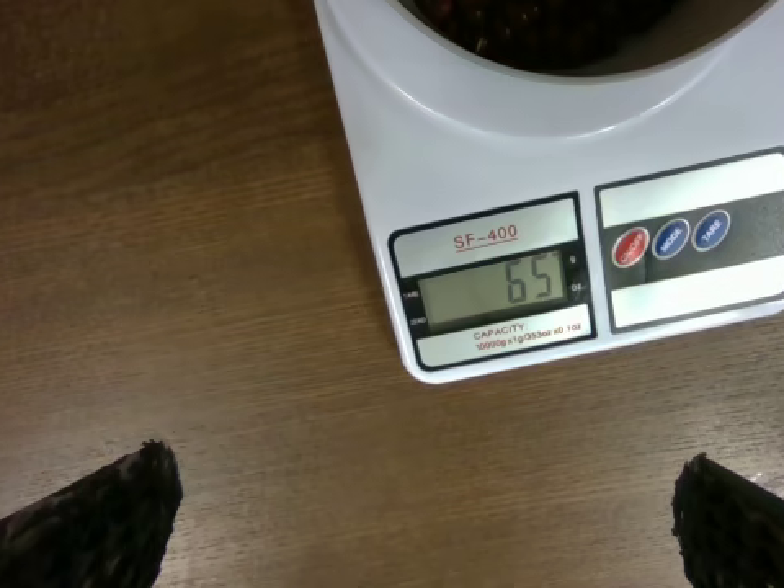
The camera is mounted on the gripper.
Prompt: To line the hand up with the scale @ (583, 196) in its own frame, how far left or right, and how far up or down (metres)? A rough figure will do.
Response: 0.05 m right / 0.02 m up.

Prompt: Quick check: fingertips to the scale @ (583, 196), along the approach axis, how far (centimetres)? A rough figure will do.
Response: 11 cm.

